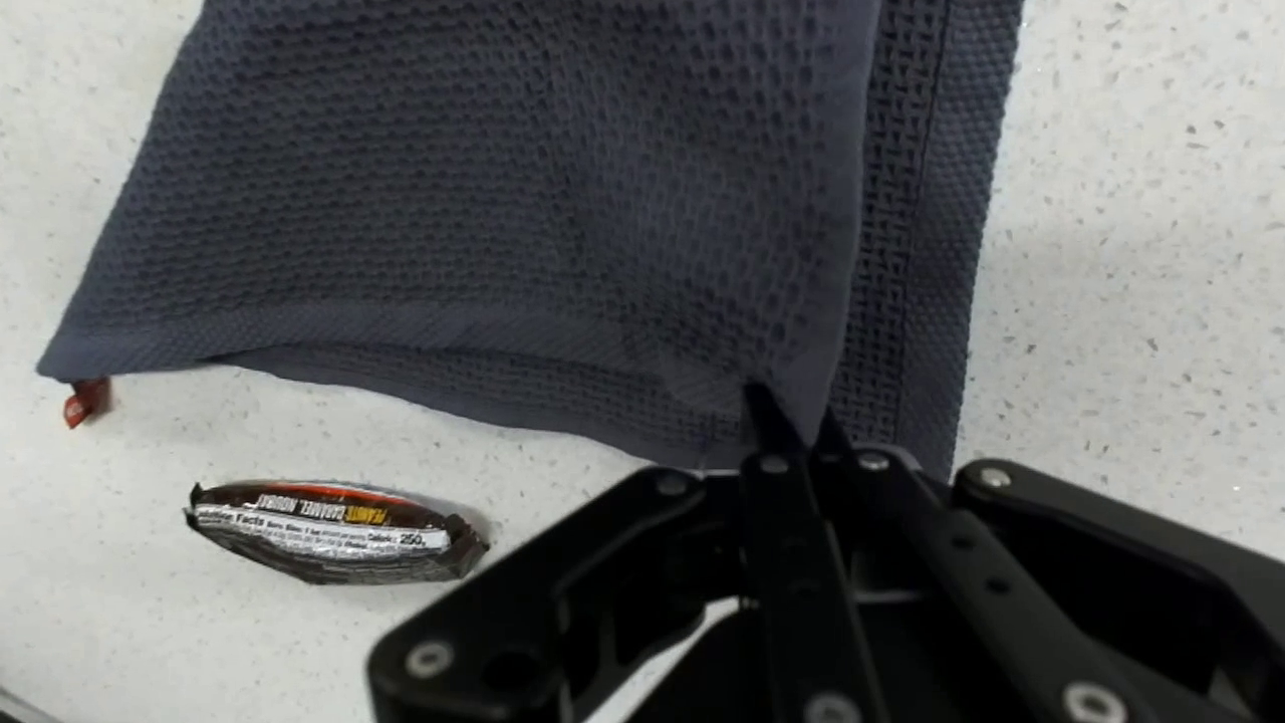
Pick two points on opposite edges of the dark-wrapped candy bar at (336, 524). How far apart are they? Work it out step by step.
Real size ≈ 3.8 cm
Edge pixels: (334, 583), (338, 483)
Size in the image = sqrt((338 - 334)^2 + (583 - 483)^2) = 100 px
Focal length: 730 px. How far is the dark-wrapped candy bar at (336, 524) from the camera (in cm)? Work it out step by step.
Distance = focal length * real size / size in the image = 730 * 3.8 / 100 = 27.7 cm
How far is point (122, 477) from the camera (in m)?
0.332
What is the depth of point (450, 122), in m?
0.195
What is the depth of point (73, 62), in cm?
25.2
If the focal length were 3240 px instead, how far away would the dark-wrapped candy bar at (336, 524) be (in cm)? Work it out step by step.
Distance = focal length * real size / size in the image = 3240 * 3.8 / 100 = 123.1 cm
